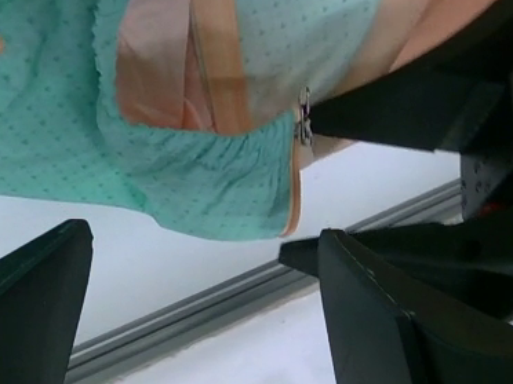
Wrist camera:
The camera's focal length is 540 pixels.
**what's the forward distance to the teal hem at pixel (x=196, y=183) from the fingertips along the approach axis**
roughly 51 mm

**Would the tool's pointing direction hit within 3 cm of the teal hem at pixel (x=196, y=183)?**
nope

